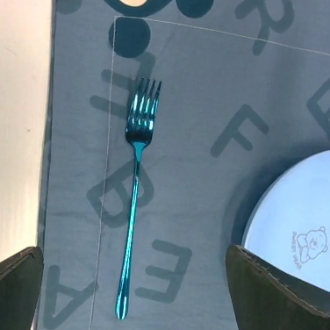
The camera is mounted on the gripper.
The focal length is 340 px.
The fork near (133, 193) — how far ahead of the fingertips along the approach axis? Looking down the gripper's axis, the fingertips are behind the fork near (133, 193) by 12.4 centimeters.
